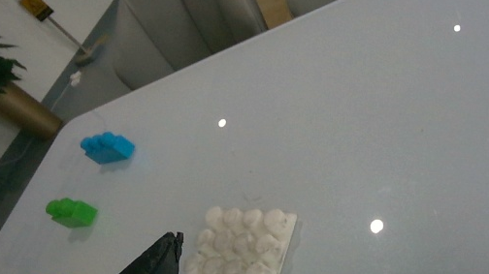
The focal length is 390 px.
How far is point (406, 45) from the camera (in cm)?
55.6
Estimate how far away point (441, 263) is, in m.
0.35
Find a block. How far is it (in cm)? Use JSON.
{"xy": [106, 148], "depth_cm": 71.8}
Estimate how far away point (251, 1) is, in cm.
85.8
